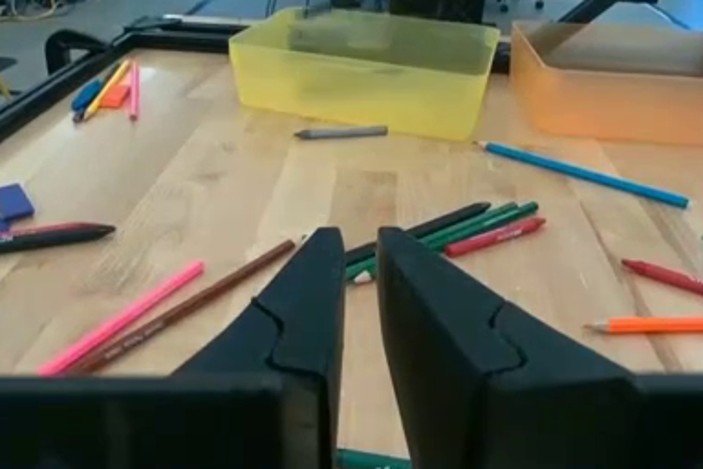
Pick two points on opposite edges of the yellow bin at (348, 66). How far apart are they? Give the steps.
True span ≈ 24.4 cm
Opposite edges: (232, 50), (486, 85)
Apparent span = √((486 - 232)² + (85 - 50)²) = 256 px
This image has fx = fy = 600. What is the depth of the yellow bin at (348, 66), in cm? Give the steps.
Depth = focal length · true span / apparent span = 600 · 24.4 / 256 = 57.2 cm
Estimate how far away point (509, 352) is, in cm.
6.2
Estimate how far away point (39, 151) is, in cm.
51.3
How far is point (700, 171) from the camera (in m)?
0.51
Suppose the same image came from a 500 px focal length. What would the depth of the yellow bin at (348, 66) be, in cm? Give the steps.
Depth = focal length · true span / apparent span = 500 · 24.4 / 256 = 47.7 cm
